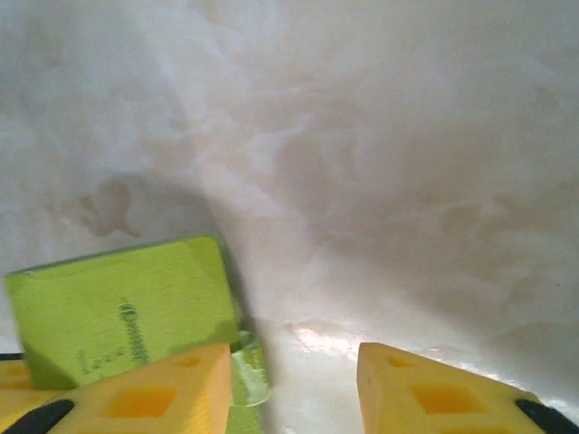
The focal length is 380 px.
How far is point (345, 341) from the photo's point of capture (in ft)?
0.403

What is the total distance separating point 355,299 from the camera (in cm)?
11.9

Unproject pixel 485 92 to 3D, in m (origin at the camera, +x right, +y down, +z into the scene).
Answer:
(0.048, -0.030, 0.092)

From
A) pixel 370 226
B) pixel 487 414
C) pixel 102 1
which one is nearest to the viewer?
pixel 487 414

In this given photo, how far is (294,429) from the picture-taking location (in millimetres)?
140

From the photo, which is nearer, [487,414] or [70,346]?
[487,414]

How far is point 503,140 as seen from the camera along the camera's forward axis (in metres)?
0.091

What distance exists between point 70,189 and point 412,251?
172 millimetres

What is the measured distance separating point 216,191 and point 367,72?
0.224 feet

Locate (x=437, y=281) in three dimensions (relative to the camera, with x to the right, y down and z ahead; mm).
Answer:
(41, 18, 105)

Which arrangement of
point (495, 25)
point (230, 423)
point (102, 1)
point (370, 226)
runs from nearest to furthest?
point (495, 25) < point (370, 226) < point (230, 423) < point (102, 1)

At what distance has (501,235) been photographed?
0.310 feet

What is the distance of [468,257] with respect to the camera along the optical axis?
9.9 centimetres

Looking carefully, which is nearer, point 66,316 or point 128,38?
point 66,316

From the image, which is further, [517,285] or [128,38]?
[128,38]

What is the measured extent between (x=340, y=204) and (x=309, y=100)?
33 mm

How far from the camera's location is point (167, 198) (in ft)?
0.513

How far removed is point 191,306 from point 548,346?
0.353 feet

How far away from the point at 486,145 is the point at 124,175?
0.471 feet

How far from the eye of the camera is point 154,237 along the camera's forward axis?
6.46 inches

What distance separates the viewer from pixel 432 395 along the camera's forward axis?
71 mm

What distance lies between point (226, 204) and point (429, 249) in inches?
2.86

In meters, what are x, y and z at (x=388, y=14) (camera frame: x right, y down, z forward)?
(0.027, -0.054, 0.101)
